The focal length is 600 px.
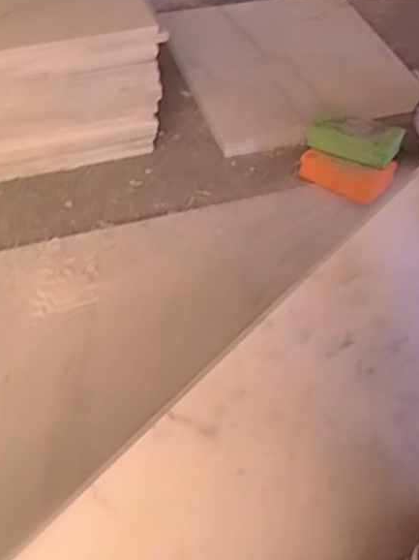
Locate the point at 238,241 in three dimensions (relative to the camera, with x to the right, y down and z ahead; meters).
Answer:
(0.031, -0.041, 0.642)

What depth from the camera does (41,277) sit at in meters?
0.60

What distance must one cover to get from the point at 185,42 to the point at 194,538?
2.053ft

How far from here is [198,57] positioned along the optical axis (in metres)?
0.80

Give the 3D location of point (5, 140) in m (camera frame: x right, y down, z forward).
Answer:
(-0.220, -0.151, 0.636)

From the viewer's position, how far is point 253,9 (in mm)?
899

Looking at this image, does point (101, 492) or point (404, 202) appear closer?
point (101, 492)

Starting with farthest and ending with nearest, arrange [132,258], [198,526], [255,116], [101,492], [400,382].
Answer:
[255,116]
[132,258]
[400,382]
[198,526]
[101,492]

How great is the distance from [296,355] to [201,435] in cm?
8.5

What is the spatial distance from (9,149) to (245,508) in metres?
0.45

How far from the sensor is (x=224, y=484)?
418mm

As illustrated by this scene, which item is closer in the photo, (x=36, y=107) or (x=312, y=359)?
(x=312, y=359)

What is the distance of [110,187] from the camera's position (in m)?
0.69

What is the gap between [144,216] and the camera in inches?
25.81

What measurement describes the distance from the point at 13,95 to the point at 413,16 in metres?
0.69

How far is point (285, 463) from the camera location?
43.6 centimetres

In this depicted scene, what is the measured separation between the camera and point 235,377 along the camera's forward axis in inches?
16.16

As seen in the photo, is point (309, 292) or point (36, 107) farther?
point (36, 107)

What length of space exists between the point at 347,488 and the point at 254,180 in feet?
1.22

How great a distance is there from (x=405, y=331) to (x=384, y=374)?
0.118ft

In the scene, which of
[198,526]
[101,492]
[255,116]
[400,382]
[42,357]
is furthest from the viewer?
[255,116]

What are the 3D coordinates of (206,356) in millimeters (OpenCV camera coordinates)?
(-3, 72, 587)

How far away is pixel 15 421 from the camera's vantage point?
1.662 feet
